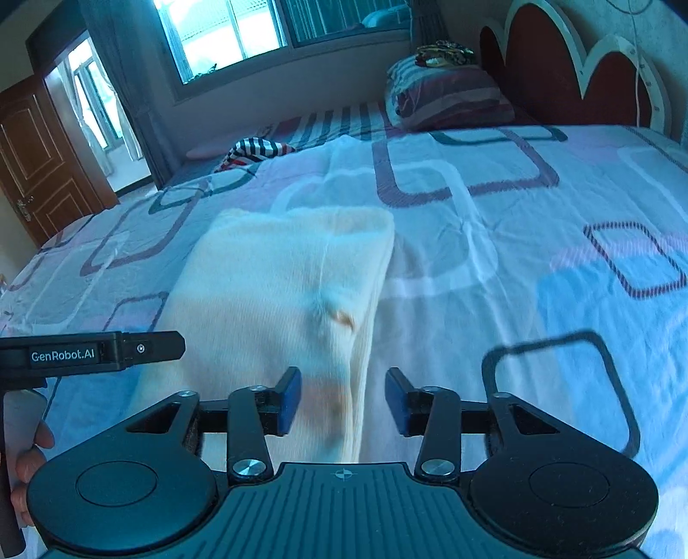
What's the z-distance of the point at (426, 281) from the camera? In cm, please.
27.1 centimeters
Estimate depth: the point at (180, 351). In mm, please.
177 millimeters
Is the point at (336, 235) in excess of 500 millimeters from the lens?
No
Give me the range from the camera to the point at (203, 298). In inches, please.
9.6 inches
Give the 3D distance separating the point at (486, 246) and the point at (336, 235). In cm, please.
14.2 centimeters
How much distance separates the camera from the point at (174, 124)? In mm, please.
1792 millimeters
